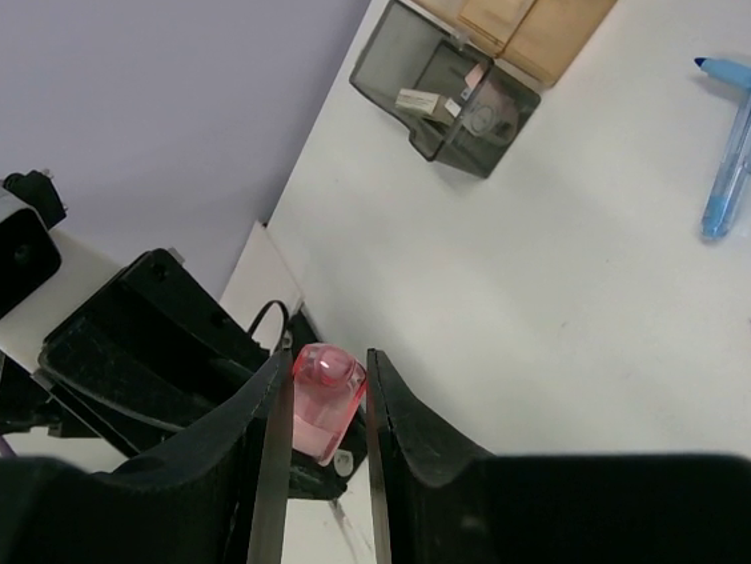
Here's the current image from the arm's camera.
In a straight line, how far is the pink highlighter from the fingertips, in inches? Tell me briefly. -> roughly 0.3 inches
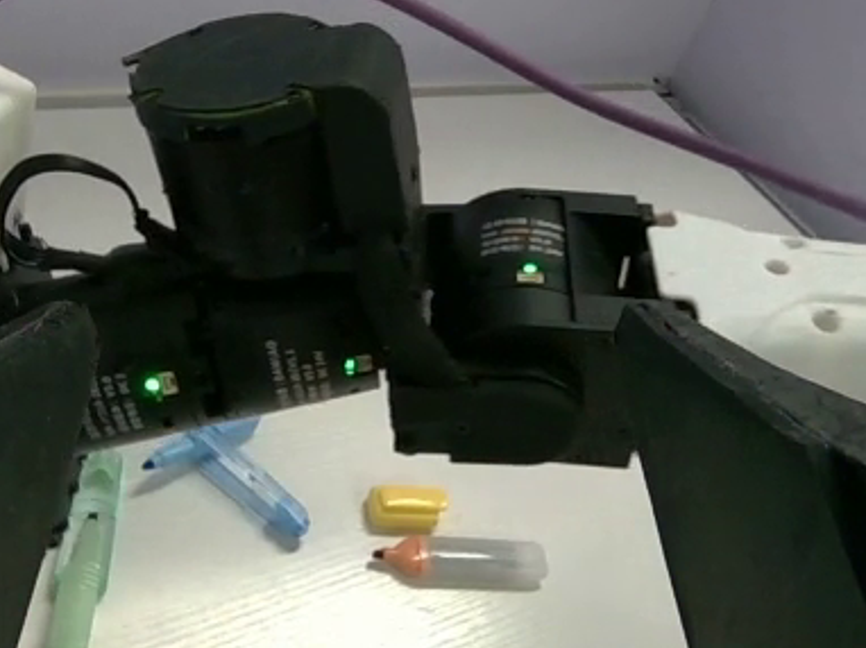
In a straight line, how far is the green highlighter from the fingertips, in inches? Tell me briefly. -> roughly 14.4 inches
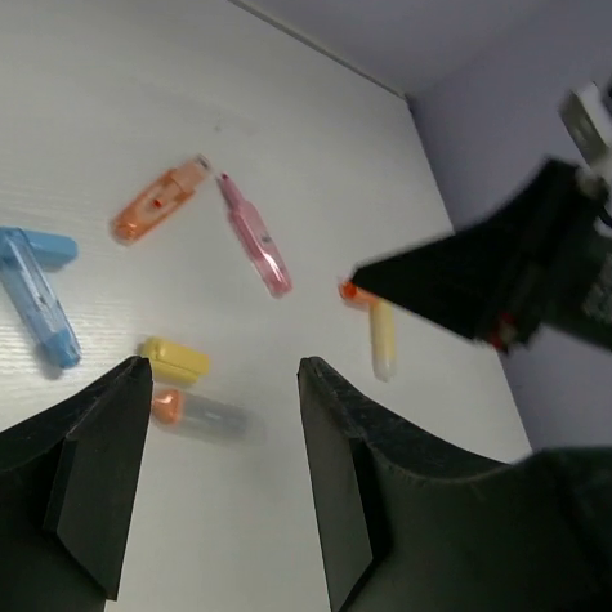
In a straight line, how far is the blue pen at (26, 284) from the fingertips, in inches? Tell me briefly. -> roughly 7.0 inches
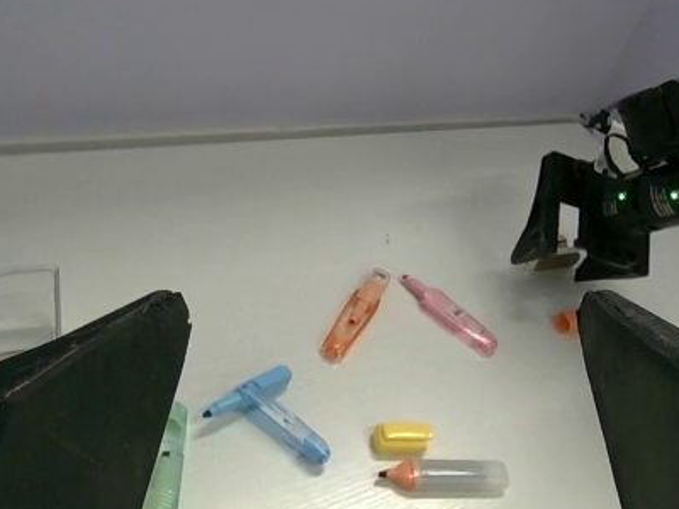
In a straight line, how far is the green highlighter from the fingertips, in inches? Tell me briefly. -> roughly 14.5 inches
